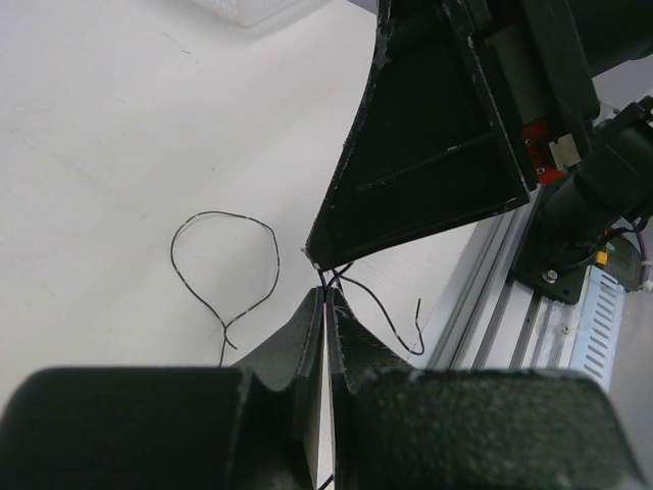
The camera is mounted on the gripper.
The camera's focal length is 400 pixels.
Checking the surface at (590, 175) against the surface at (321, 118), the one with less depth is the surface at (590, 175).
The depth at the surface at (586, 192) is thirty-eight centimetres.
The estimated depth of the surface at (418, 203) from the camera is fourteen centimetres.
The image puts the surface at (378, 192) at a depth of fourteen centimetres.
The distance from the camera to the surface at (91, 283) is thirty-two centimetres.
